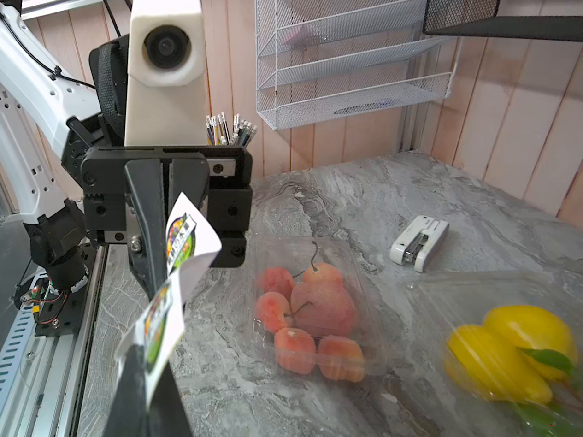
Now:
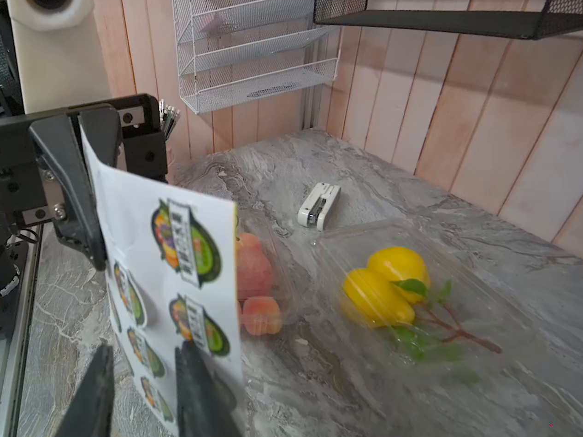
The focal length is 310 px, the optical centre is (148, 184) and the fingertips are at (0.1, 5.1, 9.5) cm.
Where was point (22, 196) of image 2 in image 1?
[107, 219]
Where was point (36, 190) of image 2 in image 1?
[120, 216]
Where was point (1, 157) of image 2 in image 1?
[96, 185]
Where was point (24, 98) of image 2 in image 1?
[126, 136]
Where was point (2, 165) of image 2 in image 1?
[96, 191]
